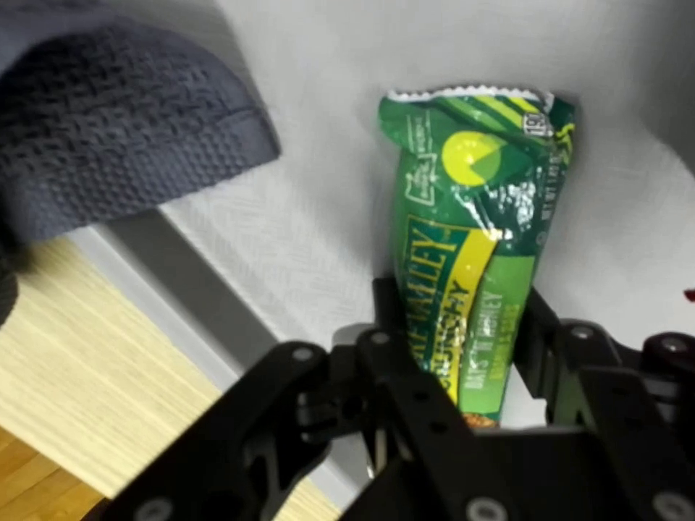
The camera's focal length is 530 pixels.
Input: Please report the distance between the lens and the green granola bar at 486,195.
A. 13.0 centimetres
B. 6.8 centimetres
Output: A
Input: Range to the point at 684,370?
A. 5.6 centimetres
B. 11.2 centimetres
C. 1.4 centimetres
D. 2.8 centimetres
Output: B
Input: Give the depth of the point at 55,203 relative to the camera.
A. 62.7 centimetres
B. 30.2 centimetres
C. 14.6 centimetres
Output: C
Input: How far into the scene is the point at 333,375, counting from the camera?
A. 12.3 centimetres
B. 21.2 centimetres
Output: A
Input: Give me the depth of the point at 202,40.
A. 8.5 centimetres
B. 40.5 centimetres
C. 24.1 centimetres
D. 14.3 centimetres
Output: D
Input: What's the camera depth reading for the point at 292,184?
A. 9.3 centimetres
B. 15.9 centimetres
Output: B
